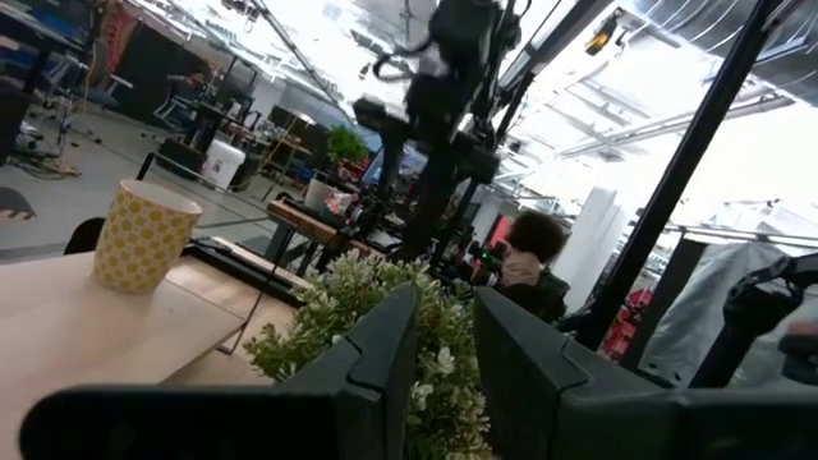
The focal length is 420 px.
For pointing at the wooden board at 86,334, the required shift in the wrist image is down.
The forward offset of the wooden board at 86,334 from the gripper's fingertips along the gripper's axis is 20.3cm.
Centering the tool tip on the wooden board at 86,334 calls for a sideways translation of 29.0cm left.
